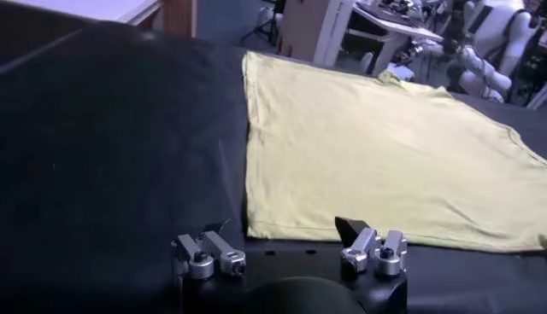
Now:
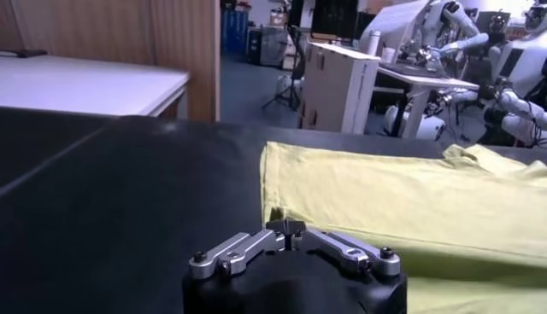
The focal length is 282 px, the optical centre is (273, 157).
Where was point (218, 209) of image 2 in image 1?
[190, 101]
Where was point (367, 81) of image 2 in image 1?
[341, 19]
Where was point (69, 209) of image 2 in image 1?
[69, 87]
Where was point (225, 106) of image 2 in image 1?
[201, 32]
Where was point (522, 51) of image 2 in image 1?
[491, 9]
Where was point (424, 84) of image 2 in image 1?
[394, 31]
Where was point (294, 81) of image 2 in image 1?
[276, 14]
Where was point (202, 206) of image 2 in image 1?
[177, 97]
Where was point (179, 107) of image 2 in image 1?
[155, 24]
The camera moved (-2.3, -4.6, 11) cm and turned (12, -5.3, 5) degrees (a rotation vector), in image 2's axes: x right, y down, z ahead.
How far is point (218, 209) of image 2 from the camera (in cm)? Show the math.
Same point in image 1: (190, 101)
Lens distortion: small
Corrected for the turn = (190, 101) rotated by (-12, 5.3, -5) degrees = (217, 167)
Disparity in y = 167 - 209 = -42 px
Pixels from centre = 167 - 157 = 10 px
Depth = (focal length · move down - pixels from centre · move ahead) / disparity = (282 · (-4.6) - 10 · 11) / (-42) = (-1297.2 - 110) / (-42) = -1407.2 / (-42) = 33.5 cm
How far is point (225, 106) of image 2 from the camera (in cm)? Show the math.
Same point in image 1: (201, 32)
Lens distortion: small
Corrected for the turn = (201, 32) rotated by (-12, 5.3, -5) degrees = (225, 104)
Disparity in y = 104 - 106 = -2 px, too small to triangulate
Depth ≈ 334.7 cm
